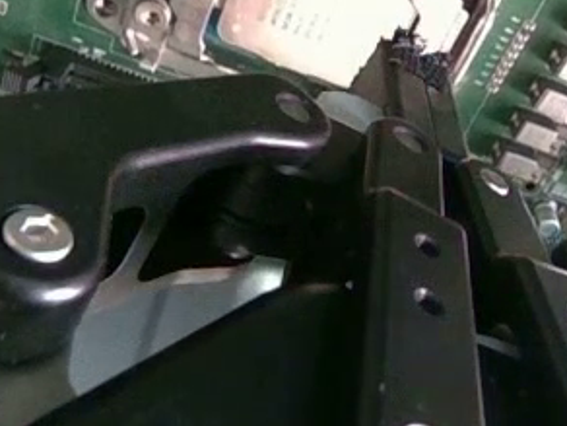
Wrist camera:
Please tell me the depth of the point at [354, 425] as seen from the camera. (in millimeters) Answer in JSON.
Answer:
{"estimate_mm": 68}
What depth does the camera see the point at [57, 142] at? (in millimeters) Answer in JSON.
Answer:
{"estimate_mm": 85}
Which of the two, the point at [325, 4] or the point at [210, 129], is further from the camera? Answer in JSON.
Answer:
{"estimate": "point at [325, 4]"}
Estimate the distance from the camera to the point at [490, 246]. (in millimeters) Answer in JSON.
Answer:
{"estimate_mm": 107}
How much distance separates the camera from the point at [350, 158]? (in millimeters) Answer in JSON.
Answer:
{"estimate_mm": 121}
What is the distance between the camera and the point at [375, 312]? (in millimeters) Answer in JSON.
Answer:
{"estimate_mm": 79}
